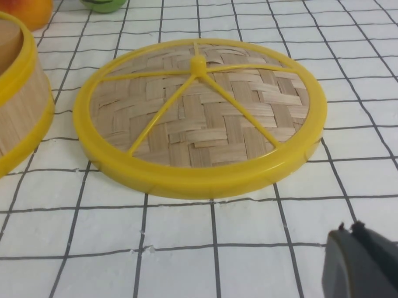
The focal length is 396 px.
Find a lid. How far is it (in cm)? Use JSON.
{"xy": [199, 115], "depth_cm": 31.5}
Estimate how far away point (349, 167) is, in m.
0.305
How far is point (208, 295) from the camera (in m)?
0.235
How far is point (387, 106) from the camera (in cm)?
35.8
